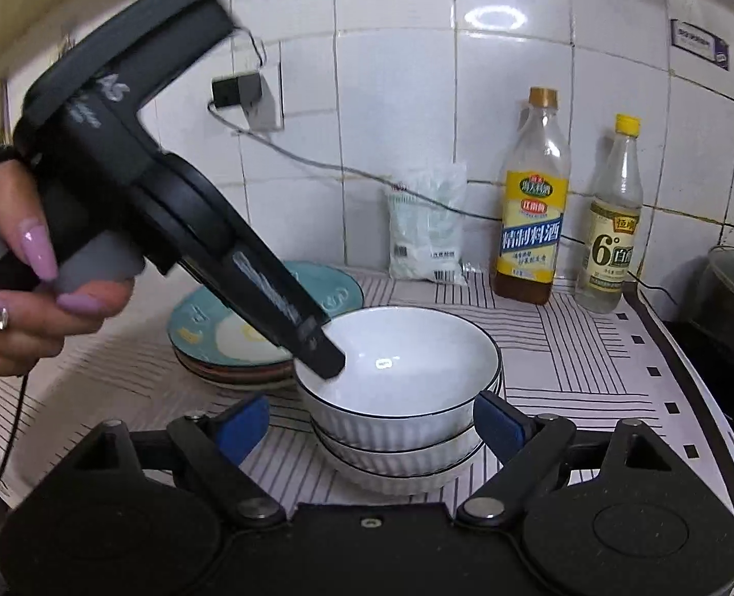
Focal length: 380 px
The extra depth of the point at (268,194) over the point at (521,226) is 12.1 centimetres.
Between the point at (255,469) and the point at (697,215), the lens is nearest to the point at (255,469).
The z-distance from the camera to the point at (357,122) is 46.2 centimetres.
